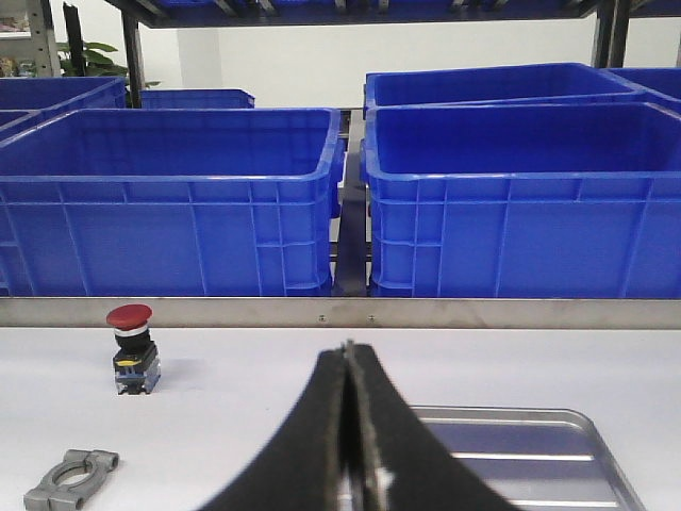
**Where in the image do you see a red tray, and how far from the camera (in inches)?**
The camera can't see the red tray from here.

